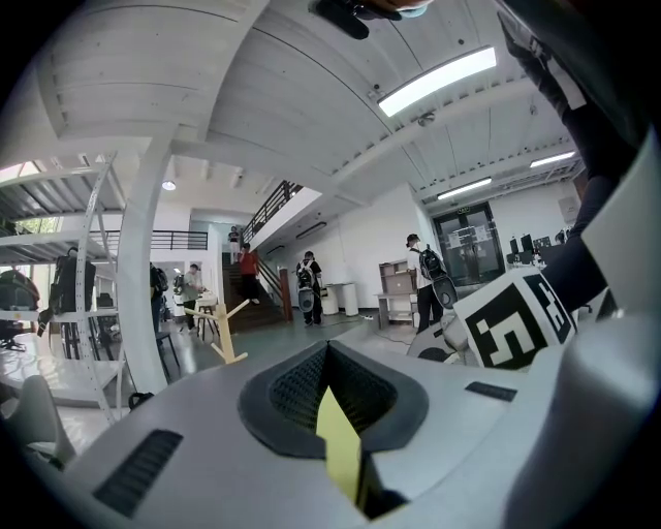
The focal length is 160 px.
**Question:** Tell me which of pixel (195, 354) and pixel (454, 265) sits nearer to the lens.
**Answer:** pixel (195, 354)

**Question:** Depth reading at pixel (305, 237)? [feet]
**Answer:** about 15.3 feet

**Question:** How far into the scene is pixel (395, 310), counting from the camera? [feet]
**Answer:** about 10.1 feet

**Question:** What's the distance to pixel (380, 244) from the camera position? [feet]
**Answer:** about 10.7 feet

